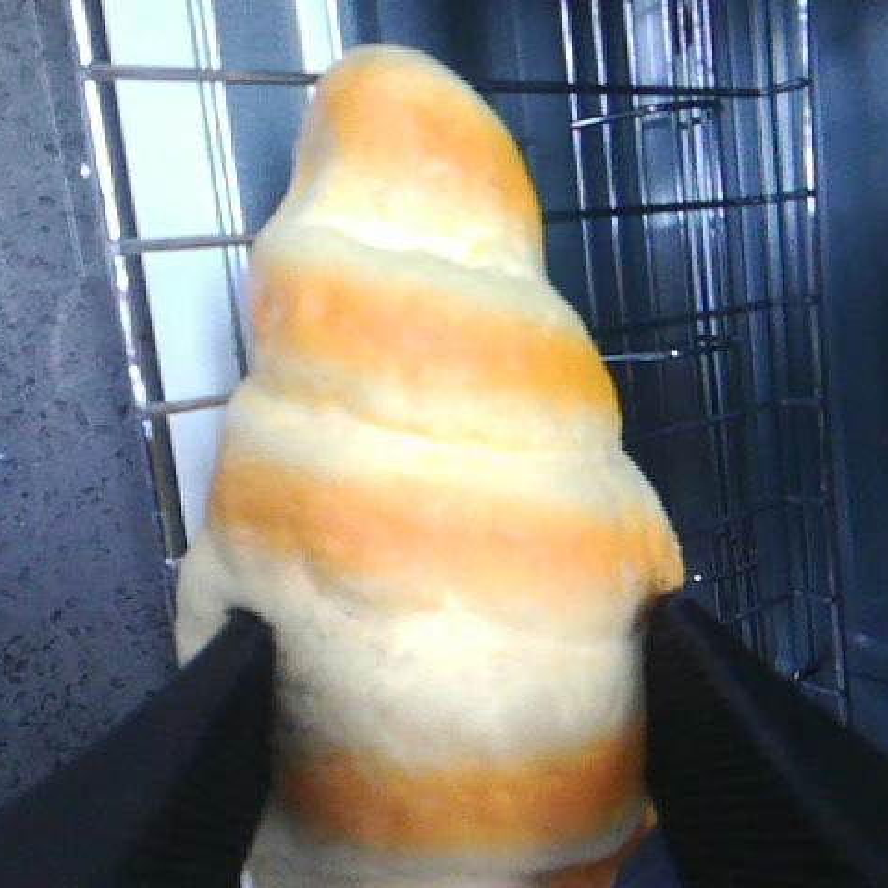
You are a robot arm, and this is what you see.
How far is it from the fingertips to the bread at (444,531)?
About 1.0 in.

